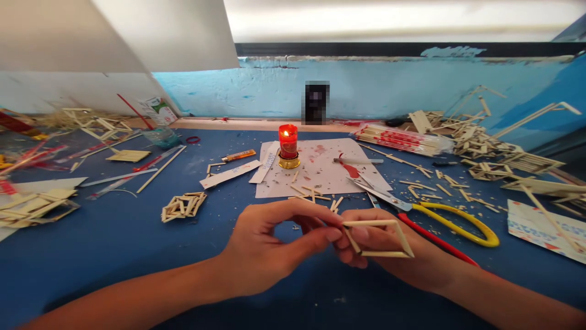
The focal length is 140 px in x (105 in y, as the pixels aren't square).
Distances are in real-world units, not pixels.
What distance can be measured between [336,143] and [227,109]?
0.459m

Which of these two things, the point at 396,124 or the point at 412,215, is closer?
the point at 412,215

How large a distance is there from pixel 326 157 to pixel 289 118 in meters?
0.315

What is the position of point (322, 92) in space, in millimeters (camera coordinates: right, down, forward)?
(102, -322, 477)

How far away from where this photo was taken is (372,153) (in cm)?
38.8

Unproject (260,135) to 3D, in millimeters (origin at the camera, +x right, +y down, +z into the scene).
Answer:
(-100, -125, 456)

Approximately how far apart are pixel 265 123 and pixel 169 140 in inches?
11.83

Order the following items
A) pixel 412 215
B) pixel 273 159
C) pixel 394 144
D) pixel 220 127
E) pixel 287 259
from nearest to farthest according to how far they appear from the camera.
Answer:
pixel 287 259
pixel 412 215
pixel 273 159
pixel 394 144
pixel 220 127

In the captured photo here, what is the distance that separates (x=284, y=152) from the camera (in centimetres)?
30.6

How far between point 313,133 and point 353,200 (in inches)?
11.98

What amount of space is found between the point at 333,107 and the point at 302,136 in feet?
0.658

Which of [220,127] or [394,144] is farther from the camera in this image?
[220,127]

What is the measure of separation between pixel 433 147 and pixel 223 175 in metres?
0.540

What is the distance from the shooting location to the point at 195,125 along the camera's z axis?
517mm

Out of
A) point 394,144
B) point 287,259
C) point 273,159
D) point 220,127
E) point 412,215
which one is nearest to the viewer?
point 287,259

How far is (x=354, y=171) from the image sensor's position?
0.334m

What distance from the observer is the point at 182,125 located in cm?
51.7

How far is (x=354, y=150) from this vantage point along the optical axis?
15.44 inches

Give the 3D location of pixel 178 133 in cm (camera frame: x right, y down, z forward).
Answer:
(-37.7, -14.1, 47.1)

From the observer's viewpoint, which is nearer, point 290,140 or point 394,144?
point 290,140

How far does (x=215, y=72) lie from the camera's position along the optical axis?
1.450ft

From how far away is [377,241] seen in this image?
11.6 centimetres

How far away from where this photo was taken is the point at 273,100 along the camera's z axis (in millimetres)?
516
